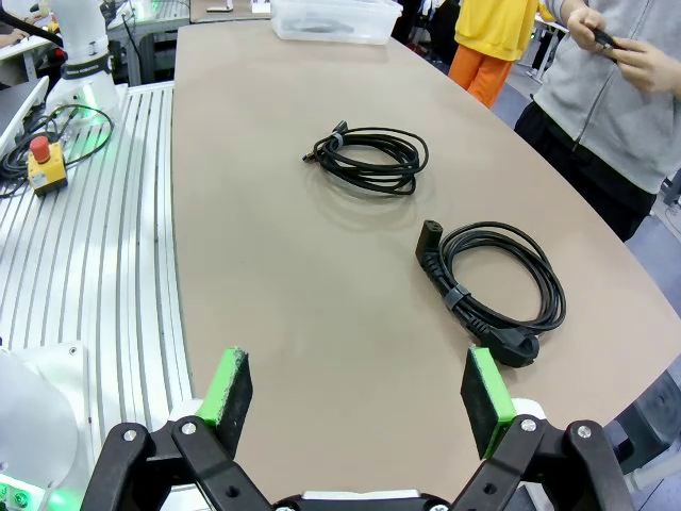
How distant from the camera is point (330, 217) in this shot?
1.342 feet

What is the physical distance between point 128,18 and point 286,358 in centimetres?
199.8

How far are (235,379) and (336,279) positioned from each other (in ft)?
0.80

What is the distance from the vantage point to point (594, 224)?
494mm

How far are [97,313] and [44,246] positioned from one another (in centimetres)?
19.7

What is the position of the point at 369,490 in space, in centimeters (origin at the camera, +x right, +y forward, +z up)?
(1.9, 23.3, -15.5)

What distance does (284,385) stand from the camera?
27.8cm

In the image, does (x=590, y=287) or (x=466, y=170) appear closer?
(x=590, y=287)

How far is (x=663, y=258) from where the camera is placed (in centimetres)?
202.1

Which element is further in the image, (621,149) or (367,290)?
(621,149)

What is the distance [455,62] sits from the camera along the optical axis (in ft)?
5.89

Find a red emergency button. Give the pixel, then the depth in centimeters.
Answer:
(46, 164), 54.6 centimeters

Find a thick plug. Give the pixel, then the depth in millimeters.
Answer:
(497, 279), 384 millimeters

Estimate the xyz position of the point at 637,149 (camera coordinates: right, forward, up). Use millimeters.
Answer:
(584, 576, 228)

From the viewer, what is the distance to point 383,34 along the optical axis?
864 mm

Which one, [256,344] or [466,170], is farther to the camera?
[466,170]

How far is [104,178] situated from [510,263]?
0.70 metres

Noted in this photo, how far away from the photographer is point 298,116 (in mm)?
555

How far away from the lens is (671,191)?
2477 mm
